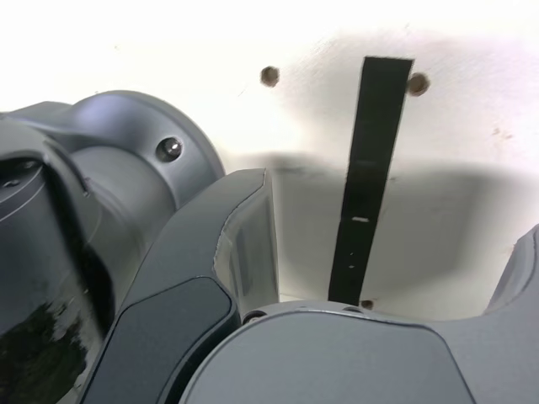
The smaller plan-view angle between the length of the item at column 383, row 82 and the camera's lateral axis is 89°.
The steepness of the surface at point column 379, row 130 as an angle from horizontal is 0°.
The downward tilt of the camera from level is 56°.
